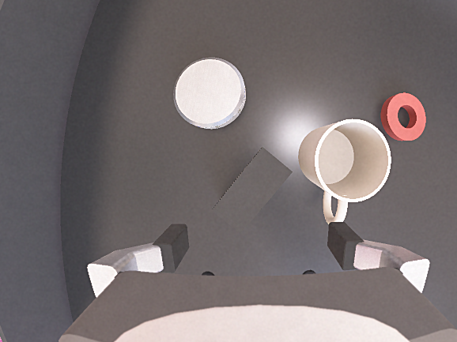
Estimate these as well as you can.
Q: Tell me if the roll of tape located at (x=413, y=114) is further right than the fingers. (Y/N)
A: Y.
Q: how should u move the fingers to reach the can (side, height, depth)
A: 5.4 centimeters to the left, 11.0 centimeters up and 14.7 centimeters forward.
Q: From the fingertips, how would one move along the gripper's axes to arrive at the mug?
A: 11.4 centimeters to the right, 2.8 centimeters up and 17.5 centimeters forward.
